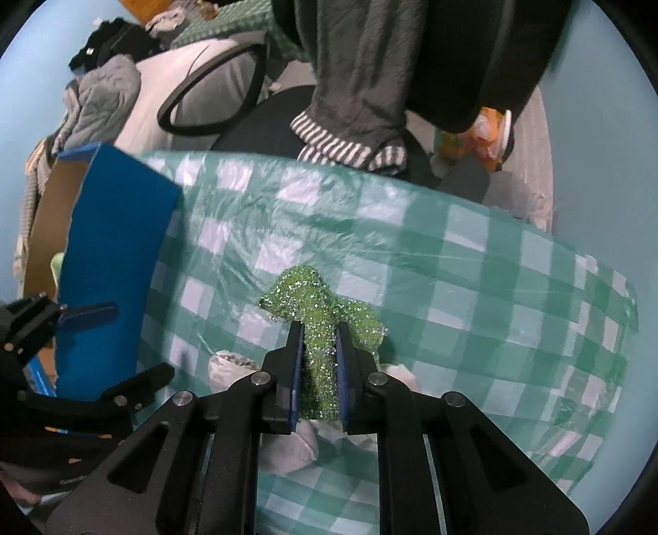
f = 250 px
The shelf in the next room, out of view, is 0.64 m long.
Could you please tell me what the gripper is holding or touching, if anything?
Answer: A glittery green cloth-like item
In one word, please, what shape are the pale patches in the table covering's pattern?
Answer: Square
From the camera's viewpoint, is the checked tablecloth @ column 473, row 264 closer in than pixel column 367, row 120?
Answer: yes
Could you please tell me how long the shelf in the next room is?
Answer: 0.64 m
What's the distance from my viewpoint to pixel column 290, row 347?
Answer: Around 9.7 cm.
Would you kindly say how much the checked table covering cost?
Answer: Sorry, the photo can't tell me that
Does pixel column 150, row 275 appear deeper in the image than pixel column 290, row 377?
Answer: yes
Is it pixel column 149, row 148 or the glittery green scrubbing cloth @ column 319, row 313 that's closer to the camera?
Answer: Going with the glittery green scrubbing cloth @ column 319, row 313.
